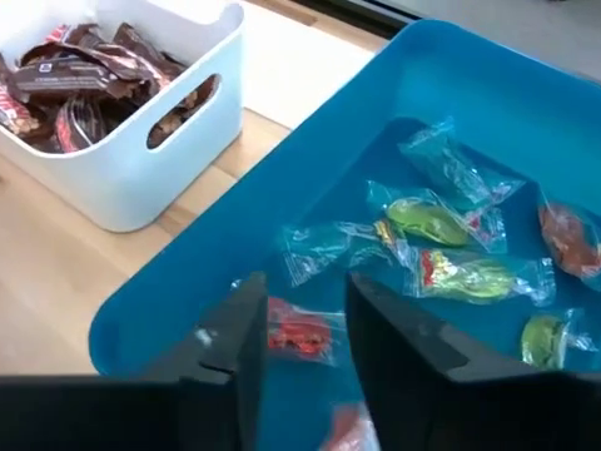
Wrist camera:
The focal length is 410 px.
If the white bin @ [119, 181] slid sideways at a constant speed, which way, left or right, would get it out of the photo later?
Right.
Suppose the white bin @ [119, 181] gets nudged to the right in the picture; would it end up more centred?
Yes.
